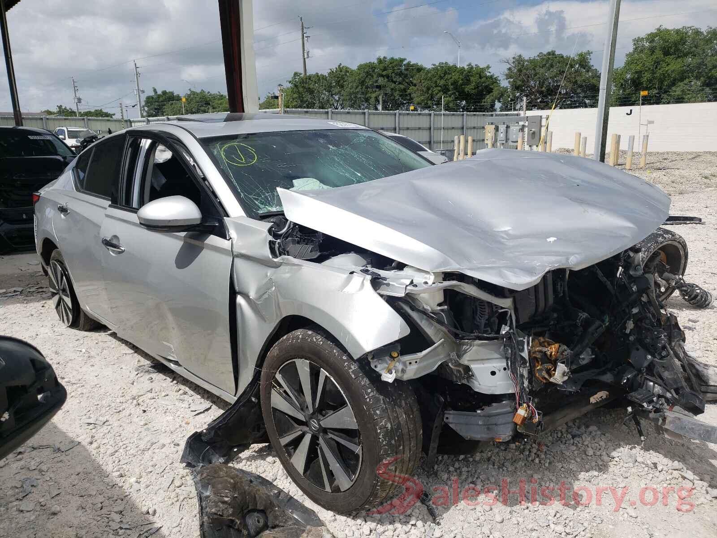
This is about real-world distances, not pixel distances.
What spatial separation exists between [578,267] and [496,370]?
51 centimetres

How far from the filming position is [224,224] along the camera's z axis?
8.85 ft

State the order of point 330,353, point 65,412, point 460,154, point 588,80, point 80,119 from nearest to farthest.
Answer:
point 330,353
point 65,412
point 460,154
point 80,119
point 588,80

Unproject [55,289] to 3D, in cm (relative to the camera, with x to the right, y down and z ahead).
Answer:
(-267, 18, 484)

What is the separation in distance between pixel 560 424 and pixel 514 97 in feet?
196

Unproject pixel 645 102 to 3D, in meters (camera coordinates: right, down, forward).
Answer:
(27.10, -15.72, 51.75)

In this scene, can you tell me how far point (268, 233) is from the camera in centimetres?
247

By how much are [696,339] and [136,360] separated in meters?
4.18

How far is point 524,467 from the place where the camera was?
8.75ft

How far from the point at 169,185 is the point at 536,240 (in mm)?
2131

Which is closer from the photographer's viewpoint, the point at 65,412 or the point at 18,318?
the point at 65,412

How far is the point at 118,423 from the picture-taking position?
3295 millimetres

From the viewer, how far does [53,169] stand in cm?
841

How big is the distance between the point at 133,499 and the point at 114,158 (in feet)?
7.41

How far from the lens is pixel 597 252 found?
220 centimetres

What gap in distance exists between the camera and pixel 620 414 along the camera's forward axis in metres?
3.09

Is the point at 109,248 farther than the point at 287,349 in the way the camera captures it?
Yes

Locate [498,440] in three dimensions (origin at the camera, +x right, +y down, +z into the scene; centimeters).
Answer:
(54, 66, 212)

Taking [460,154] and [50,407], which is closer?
[50,407]

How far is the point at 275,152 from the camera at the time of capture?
3.16 meters

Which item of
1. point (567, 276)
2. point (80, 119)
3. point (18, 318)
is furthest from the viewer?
point (80, 119)

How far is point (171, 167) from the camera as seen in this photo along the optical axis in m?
3.21

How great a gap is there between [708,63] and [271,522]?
6628 centimetres
